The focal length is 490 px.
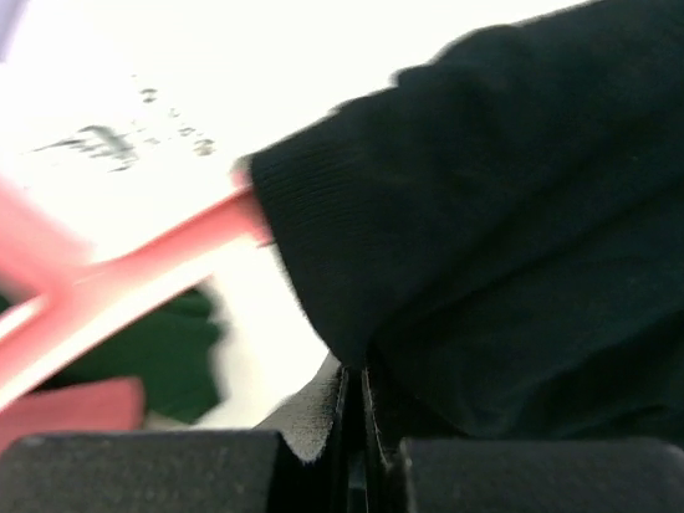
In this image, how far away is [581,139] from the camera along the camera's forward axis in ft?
0.434

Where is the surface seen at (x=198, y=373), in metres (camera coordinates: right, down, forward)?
(-0.122, 0.100, 0.416)

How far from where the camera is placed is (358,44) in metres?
0.536

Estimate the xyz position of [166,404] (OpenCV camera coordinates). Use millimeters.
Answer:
(-140, 118, 388)

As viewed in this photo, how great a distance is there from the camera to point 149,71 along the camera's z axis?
620 mm

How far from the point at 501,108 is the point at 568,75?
0.067 feet

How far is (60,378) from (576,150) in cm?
32.8

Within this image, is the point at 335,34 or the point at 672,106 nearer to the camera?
the point at 672,106

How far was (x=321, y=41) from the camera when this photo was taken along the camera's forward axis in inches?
21.42

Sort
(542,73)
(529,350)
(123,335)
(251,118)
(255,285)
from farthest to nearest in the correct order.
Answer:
(251,118), (255,285), (123,335), (529,350), (542,73)

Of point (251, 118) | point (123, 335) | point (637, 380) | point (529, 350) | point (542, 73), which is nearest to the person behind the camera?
point (542, 73)

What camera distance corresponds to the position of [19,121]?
1.717 ft

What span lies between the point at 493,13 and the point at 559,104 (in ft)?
1.456

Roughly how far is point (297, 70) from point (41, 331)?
49.6 cm

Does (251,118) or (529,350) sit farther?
(251,118)

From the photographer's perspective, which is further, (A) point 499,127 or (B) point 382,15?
(B) point 382,15

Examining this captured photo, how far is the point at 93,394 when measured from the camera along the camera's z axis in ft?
1.082

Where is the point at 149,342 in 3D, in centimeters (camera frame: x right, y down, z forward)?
(-14.4, 6.4, 36.8)

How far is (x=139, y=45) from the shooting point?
0.640 meters

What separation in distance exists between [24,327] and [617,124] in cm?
15.4

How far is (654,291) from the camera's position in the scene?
0.158 m

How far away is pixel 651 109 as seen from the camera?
0.134m

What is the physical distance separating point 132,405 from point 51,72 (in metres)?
0.475
